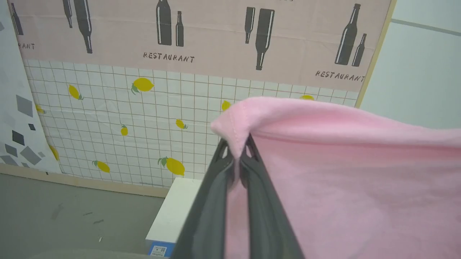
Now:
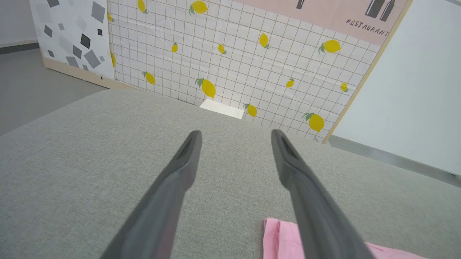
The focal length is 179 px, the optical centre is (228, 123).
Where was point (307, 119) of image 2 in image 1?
hidden
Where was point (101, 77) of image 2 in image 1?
[47, 173]
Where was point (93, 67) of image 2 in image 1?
[34, 164]
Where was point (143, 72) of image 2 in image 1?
[93, 162]
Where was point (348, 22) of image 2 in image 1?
[318, 74]
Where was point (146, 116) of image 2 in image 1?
out of view
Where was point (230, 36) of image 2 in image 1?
[187, 109]
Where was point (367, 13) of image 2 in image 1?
[337, 62]
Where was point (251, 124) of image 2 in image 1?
out of view
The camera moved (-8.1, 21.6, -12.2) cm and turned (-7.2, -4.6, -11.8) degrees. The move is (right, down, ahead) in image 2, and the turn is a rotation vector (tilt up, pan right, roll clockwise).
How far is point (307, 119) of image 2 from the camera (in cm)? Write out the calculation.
In image 1: hidden, so can't triangulate
Depth by eye ~ 84.8 cm
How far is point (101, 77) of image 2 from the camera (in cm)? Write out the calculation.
In image 1: (47, 173)
Lens distortion: too large to triangulate
Depth by eye ~ 98.5 cm
